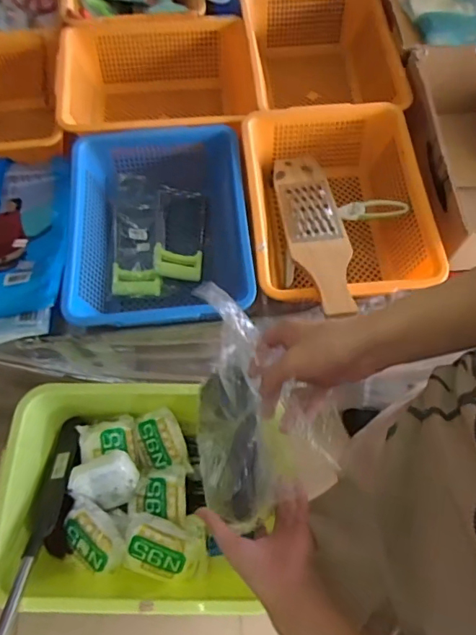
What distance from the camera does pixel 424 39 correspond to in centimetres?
109.4

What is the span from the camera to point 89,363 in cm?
89.8

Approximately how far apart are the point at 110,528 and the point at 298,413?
59.6cm

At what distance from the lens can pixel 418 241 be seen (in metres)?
0.796

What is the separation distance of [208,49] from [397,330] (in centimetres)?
84.2

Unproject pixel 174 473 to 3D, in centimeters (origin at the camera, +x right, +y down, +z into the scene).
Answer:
(-12.6, 31.1, 95.0)

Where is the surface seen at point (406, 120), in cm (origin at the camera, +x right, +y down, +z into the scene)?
(30.3, -35.3, 85.2)

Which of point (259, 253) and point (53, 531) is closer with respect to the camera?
point (259, 253)

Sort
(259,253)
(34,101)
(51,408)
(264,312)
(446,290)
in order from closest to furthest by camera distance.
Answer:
(446,290) → (259,253) → (264,312) → (51,408) → (34,101)

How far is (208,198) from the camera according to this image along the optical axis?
89.8cm

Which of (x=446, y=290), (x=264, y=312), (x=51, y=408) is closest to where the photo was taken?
(x=446, y=290)

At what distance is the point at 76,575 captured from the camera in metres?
0.893

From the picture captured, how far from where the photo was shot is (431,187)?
0.785m

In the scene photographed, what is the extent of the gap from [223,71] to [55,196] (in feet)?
1.540

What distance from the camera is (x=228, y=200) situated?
2.815 feet

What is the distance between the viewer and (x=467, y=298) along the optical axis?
406 millimetres

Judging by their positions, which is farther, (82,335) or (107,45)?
(107,45)

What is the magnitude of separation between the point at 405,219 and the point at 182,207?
409 mm

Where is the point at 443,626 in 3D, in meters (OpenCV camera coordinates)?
(0.131, 0.196, 0.301)

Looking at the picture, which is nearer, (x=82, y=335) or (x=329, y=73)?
(x=82, y=335)

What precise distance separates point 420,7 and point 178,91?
0.662 meters

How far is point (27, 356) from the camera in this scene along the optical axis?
0.840 m

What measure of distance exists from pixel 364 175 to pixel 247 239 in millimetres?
343
